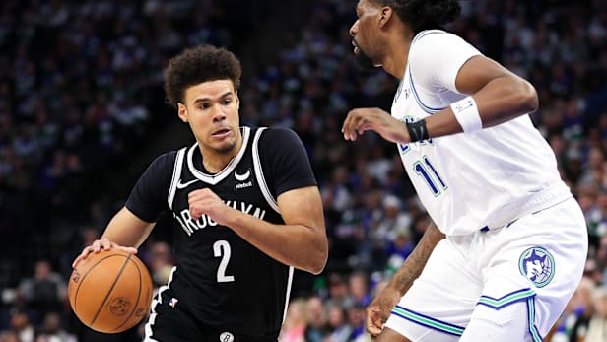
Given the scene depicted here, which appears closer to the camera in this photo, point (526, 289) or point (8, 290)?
point (526, 289)

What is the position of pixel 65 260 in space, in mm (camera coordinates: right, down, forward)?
(-3790, 1428, 16360)

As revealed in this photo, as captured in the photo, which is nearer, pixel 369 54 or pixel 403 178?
pixel 369 54

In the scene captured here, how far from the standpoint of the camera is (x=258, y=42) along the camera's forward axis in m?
23.3

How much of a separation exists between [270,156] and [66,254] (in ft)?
40.3

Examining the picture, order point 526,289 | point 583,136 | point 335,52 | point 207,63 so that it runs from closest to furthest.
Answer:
point 526,289, point 207,63, point 583,136, point 335,52

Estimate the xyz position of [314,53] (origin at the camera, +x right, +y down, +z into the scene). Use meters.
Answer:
(0.22, -2.33, 20.46)

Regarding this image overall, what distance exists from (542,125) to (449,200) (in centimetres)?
1058

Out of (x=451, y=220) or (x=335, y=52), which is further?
(x=335, y=52)

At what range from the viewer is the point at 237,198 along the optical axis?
15.8 feet

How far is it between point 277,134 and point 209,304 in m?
0.87

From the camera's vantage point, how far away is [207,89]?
192 inches

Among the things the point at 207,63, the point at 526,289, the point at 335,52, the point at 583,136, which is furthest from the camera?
the point at 335,52

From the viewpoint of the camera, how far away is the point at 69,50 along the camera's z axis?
893 inches

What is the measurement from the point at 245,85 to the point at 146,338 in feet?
57.0

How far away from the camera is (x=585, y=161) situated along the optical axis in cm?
1295

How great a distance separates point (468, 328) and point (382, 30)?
4.55 feet

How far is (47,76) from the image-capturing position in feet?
72.4

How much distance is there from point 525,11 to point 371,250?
699 centimetres

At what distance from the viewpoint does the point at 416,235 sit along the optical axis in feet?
42.4

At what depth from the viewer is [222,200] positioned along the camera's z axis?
188 inches

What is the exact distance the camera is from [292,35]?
72.3 feet

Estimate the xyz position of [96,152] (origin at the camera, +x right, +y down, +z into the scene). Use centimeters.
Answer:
(-395, -36, 1956)
